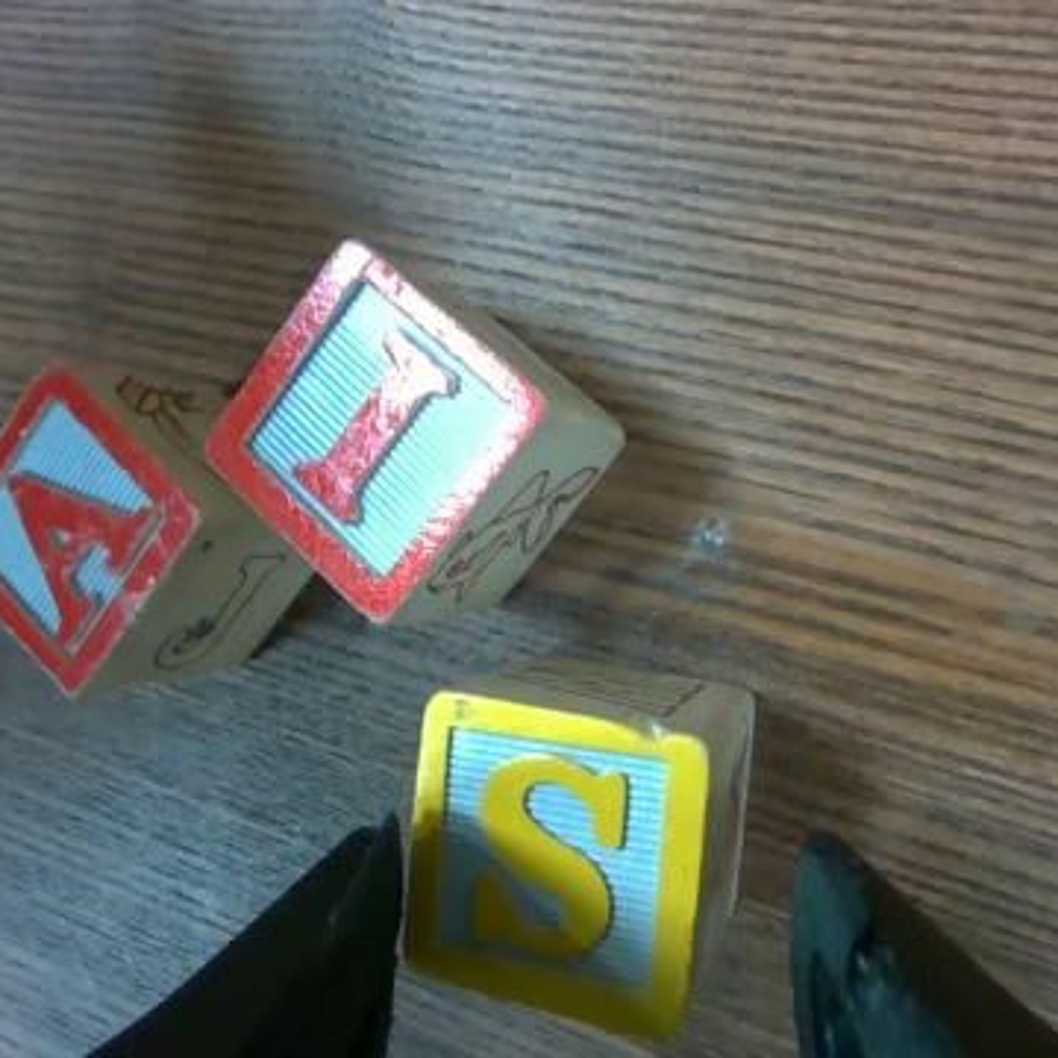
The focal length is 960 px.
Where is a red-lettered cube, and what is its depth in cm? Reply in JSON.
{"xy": [130, 571], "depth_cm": 10.7}
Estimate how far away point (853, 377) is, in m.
0.113
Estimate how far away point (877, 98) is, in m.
0.112
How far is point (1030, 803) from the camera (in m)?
0.107
